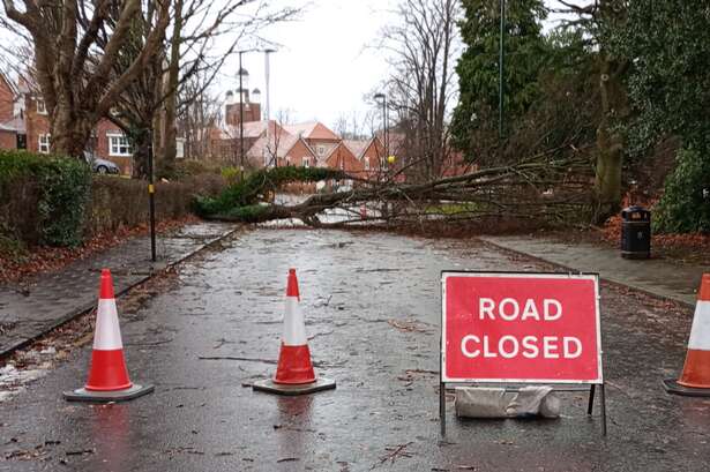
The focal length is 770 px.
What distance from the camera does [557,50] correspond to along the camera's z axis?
23.6m

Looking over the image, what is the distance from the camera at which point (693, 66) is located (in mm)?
13773

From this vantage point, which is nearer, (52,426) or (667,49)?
(52,426)

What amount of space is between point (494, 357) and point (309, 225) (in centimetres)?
2343

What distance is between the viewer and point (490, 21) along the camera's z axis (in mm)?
41344

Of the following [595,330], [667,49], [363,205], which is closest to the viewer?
[595,330]

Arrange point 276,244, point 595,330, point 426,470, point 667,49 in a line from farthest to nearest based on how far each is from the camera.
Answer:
point 276,244 > point 667,49 > point 595,330 > point 426,470

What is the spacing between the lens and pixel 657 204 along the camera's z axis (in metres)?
21.5

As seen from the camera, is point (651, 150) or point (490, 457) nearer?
point (490, 457)

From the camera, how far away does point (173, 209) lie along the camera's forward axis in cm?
2848

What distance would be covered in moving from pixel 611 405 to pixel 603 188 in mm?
18827

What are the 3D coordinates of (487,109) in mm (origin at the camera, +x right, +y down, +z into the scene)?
(6973, -6670, 40656)

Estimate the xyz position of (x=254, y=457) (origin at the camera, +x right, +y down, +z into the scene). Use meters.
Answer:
(-0.60, 1.33, 4.64)

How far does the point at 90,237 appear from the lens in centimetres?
1769

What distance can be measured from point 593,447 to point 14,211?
37.8 feet

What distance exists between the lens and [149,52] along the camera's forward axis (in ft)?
66.1

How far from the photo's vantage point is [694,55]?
1347cm

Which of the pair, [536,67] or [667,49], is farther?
[536,67]

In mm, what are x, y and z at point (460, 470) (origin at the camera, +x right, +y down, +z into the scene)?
(605, 1351, 4461)

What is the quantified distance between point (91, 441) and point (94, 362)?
1.22 m

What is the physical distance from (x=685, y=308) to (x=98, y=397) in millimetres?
7883

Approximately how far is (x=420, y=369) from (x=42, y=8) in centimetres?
1628

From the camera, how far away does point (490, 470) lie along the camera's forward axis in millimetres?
4465
